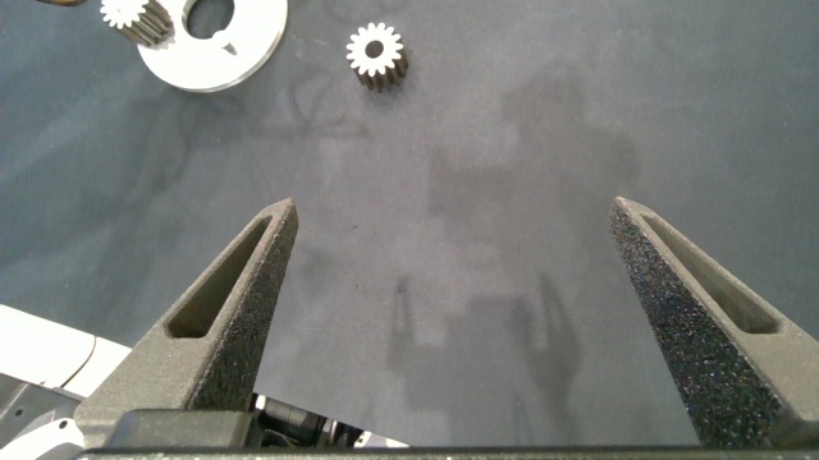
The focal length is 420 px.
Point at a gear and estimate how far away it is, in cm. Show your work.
Position in the image: (376, 56)
Endpoints: (353, 68), (403, 46)
Span in pixels = sqrt((403 - 353)^2 + (68 - 46)^2) = 55 px
Real span: about 4.0 cm
Distance = focal length * real span / span in pixels = 420 * 4.0 / 55 = 30.5 cm
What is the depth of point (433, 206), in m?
0.308
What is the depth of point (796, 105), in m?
0.279
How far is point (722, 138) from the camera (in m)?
0.283
